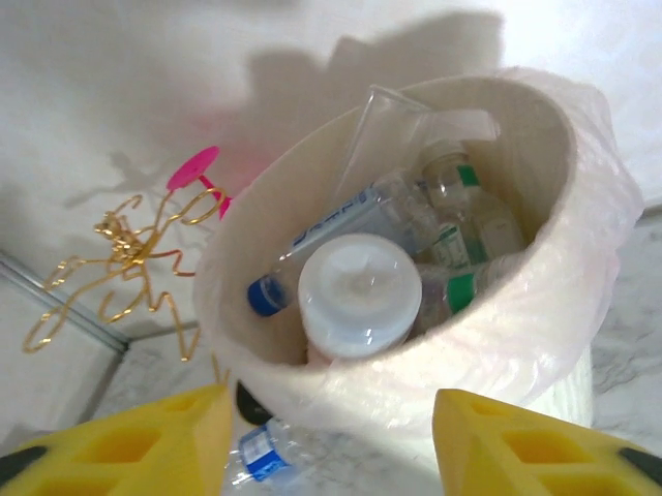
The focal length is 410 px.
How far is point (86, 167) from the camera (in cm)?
55.9
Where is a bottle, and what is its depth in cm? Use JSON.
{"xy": [359, 283], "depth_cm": 18.1}
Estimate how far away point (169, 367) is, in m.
0.760
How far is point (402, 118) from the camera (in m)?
0.324
